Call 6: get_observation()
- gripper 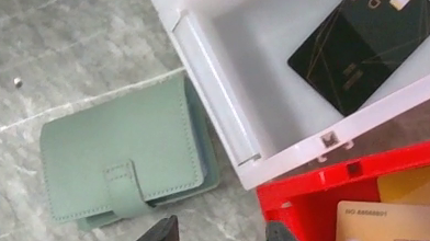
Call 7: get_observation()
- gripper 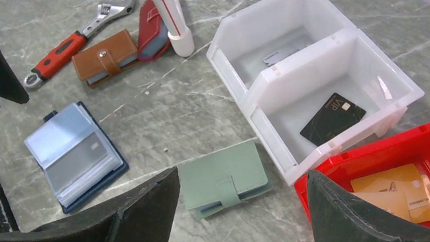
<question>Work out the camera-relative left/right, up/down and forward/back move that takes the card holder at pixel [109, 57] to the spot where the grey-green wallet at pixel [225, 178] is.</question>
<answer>Right: 20.1 cm, down: 18.4 cm, back: 11.4 cm.</answer>
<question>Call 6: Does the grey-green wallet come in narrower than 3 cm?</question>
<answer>No.</answer>
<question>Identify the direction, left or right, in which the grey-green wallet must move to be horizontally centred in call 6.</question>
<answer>Right.</answer>
